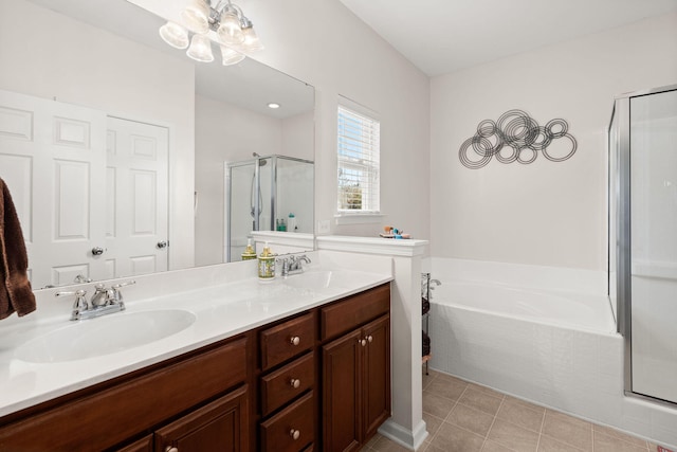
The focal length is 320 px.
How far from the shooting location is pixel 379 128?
279 centimetres

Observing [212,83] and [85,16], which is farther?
[212,83]

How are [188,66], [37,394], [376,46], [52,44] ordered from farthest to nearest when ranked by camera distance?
[376,46], [188,66], [52,44], [37,394]

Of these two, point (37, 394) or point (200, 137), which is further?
point (200, 137)

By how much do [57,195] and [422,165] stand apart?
3.11 metres

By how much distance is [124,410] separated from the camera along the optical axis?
78cm

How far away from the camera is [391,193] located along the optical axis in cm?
301

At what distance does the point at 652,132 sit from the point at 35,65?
305cm

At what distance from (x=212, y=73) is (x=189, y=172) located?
0.51 metres

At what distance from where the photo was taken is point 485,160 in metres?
3.34

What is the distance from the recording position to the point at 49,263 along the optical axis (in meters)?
1.12

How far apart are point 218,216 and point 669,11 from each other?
363cm

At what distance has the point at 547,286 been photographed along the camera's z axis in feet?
9.85

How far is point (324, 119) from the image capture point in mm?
2232

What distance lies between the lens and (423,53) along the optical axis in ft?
10.2

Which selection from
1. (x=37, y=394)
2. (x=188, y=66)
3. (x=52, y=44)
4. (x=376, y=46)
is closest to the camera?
(x=37, y=394)

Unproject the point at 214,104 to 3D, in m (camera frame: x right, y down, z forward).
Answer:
(-0.62, -0.60, 1.60)

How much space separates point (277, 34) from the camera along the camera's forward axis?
1.92 m

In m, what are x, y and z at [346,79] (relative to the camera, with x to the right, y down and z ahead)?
(0.06, -1.10, 2.42)

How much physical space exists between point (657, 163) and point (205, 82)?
2.62m

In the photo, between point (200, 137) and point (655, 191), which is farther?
point (655, 191)

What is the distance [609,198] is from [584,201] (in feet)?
0.71

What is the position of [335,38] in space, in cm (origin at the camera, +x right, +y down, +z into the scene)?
(-2, -136, 233)
